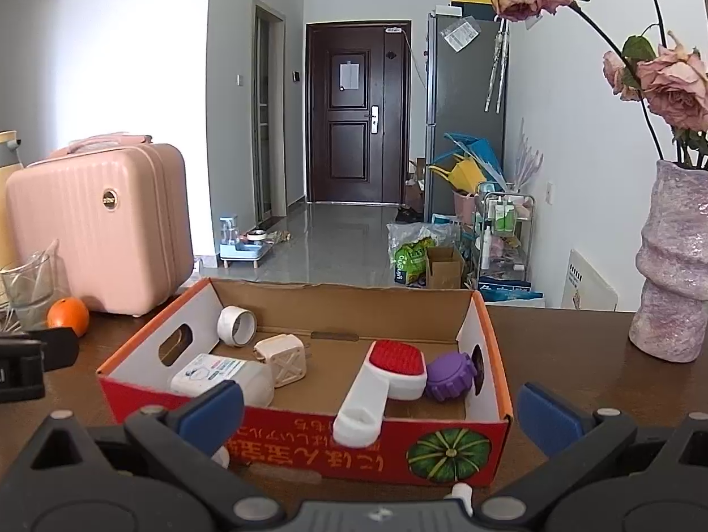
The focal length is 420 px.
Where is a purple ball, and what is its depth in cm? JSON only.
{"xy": [449, 375], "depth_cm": 38.2}
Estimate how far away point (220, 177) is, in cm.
283.5
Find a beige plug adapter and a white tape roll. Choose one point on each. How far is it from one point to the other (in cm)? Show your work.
Beige plug adapter: pixel (282, 358), depth ≈ 40.3 cm
White tape roll: pixel (237, 325), depth ≈ 46.7 cm
Offset across the image ≈ 7.4 cm
Depth offset = 46.7 - 40.3 = 6.4 cm
Distance = sqrt(offset across the image^2 + depth offset^2) = sqrt(7.4^2 + 6.4^2) = 9.8 cm
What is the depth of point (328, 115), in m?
4.508
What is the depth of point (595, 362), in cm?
45.5
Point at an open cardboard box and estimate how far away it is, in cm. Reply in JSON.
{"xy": [319, 449], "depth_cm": 28.8}
